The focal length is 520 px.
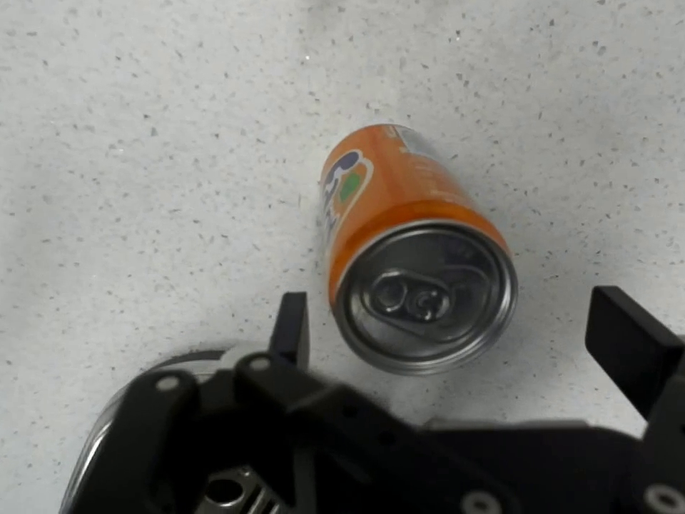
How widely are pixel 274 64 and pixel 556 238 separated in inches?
6.40

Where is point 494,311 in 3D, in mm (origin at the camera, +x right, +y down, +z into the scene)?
(45, 16, 152)

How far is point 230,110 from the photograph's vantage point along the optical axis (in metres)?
0.224

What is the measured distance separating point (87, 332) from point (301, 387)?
8.33 inches

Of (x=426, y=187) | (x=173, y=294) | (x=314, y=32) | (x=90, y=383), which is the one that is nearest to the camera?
(x=426, y=187)

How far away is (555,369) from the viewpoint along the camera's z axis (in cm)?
30.7

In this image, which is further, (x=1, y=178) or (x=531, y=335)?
(x=531, y=335)

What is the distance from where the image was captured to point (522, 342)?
295 millimetres

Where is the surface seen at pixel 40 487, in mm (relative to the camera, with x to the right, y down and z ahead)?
(-184, 141, 323)

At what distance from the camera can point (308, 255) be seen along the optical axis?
26.0 centimetres

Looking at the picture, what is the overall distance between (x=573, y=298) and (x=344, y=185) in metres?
0.168

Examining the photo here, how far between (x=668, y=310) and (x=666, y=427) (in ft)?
0.814

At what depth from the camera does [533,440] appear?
90 mm

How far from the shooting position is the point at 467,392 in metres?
0.311

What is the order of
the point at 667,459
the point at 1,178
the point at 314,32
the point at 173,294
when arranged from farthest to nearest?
the point at 173,294 > the point at 1,178 > the point at 314,32 > the point at 667,459

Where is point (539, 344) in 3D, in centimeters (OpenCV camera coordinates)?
(11.3, 5.0, 29.7)

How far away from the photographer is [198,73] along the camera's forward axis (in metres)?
0.216

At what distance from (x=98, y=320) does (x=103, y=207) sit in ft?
0.211

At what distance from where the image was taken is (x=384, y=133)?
0.699ft

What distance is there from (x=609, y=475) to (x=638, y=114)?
20.8cm

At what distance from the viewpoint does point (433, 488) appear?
2.80 inches

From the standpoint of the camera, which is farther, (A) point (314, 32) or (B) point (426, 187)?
(A) point (314, 32)

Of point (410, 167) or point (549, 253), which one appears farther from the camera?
point (549, 253)
